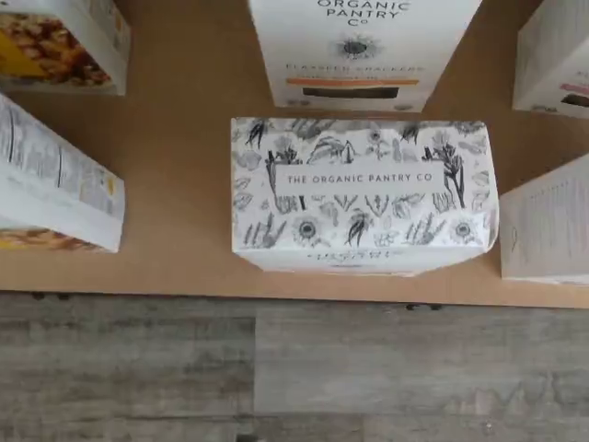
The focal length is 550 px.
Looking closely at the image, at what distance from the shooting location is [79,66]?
0.397m

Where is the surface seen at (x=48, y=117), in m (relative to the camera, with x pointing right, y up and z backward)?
(-0.205, 0.092, -0.451)

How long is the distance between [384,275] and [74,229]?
0.739 feet

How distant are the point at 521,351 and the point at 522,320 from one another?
0.027 m

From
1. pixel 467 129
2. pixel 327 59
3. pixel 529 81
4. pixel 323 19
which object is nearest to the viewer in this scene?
pixel 467 129

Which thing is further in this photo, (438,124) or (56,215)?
(56,215)

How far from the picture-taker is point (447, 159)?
251 millimetres

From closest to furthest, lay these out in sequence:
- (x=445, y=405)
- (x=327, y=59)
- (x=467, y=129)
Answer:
(x=467, y=129)
(x=327, y=59)
(x=445, y=405)

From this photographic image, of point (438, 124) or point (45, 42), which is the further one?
point (45, 42)

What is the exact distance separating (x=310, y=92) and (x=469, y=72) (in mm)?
143

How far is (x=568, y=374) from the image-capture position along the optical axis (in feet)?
1.610

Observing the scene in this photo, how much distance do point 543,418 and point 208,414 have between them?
0.292 m

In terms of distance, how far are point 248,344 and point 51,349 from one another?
0.576 ft

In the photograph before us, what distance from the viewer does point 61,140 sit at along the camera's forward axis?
33.1cm

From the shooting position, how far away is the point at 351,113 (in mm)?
450

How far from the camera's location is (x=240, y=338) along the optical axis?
0.500m

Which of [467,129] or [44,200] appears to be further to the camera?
[44,200]

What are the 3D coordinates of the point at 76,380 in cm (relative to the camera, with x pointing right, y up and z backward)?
(-20.1, -13.3, -49.7)

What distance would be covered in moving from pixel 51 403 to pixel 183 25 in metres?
0.347

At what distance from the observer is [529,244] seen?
0.375 meters

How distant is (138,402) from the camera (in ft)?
1.619

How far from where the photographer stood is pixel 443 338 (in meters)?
0.498

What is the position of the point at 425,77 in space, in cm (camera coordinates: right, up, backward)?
(8.4, 10.5, -38.0)
